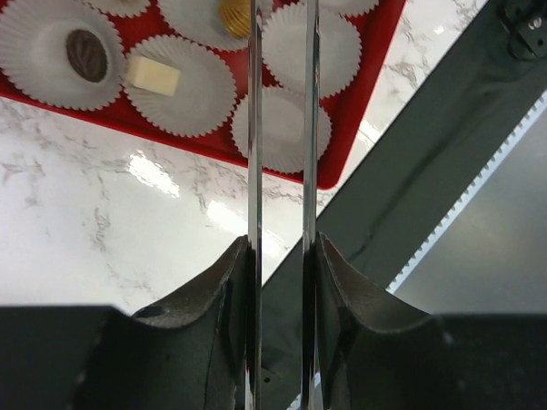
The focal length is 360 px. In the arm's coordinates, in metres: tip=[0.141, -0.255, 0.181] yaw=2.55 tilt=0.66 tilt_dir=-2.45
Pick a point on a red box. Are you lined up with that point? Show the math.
Red box: pixel (345, 107)
Spot straight below the gripper: (240, 170)
Offset right in the picture ≈ 0.082 m
Offset up in the picture ≈ 0.053 m
Picture right, in the arm's axes = (cos(yaw), sin(yaw)) = (cos(2.55), sin(2.55)) = (-0.830, 0.558)
Picture up, in the arm's axes = (-sin(yaw), cos(yaw)) = (-0.558, -0.830)
Move = offset right · picture right + offset up · picture up = 0.082 · (-0.830, 0.558) + 0.053 · (-0.558, -0.830) = (-0.098, 0.002) m
New position = tip + move = (0.141, -0.255) + (-0.098, 0.002) = (0.043, -0.253) m
Distance to move = √((-0.098)² + 0.002²) = 0.098 m
Lined up (within 0.02 m)? 0.098 ≥ 0.02, so no
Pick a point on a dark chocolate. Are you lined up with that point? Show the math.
Dark chocolate: pixel (84, 49)
Spot straight below the gripper: (240, 170)
Offset right in the picture ≈ -0.108 m
Offset up in the picture ≈ 0.095 m
Picture right, in the arm's axes = (cos(yaw), sin(yaw)) = (cos(2.55), sin(2.55)) = (-0.830, 0.558)
Picture up, in the arm's axes = (-sin(yaw), cos(yaw)) = (-0.558, -0.830)
Move = offset right · picture right + offset up · picture up = -0.108 · (-0.830, 0.558) + 0.095 · (-0.558, -0.830) = (0.037, -0.139) m
New position = tip + move = (0.141, -0.255) + (0.037, -0.139) = (0.178, -0.394) m
Distance to move = √(0.037² + (-0.139)²) = 0.144 m
Lined up (within 0.02 m)? 0.144 ≥ 0.02, so no
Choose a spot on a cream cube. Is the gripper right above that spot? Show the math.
Cream cube: pixel (149, 75)
Spot straight below the gripper: (240, 170)
Offset right in the picture ≈ -0.065 m
Offset up in the picture ≈ 0.075 m
Picture right, in the arm's axes = (cos(yaw), sin(yaw)) = (cos(2.55), sin(2.55)) = (-0.830, 0.558)
Picture up, in the arm's axes = (-sin(yaw), cos(yaw)) = (-0.558, -0.830)
Move = offset right · picture right + offset up · picture up = -0.065 · (-0.830, 0.558) + 0.075 · (-0.558, -0.830) = (0.012, -0.099) m
New position = tip + move = (0.141, -0.255) + (0.012, -0.099) = (0.153, -0.354) m
Distance to move = √(0.012² + (-0.099)²) = 0.100 m
Lined up (within 0.02 m)? 0.100 ≥ 0.02, so no
